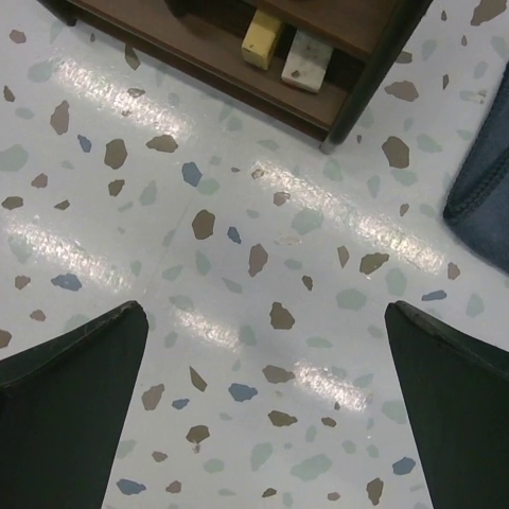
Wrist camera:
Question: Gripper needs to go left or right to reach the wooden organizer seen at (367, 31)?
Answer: Right.

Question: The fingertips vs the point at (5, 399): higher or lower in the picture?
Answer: Higher.

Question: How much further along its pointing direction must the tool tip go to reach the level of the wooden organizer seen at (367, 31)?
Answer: 10.1 cm.

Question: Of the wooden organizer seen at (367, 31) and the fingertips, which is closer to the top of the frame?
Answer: The wooden organizer seen at (367, 31).

